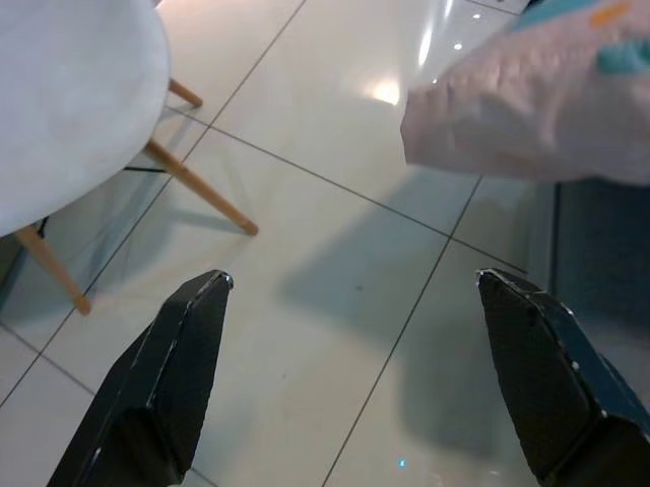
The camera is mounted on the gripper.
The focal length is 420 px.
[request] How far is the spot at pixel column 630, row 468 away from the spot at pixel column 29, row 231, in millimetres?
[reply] Just about 778 mm.
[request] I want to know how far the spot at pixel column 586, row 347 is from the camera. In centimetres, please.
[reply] That's 7.4 cm.
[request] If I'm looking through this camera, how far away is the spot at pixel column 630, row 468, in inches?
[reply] 2.7 in.
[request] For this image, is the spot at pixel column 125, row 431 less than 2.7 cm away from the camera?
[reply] nope
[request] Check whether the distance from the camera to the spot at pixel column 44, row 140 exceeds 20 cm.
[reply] yep
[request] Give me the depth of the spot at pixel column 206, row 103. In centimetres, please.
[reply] It's about 102.2 cm away.
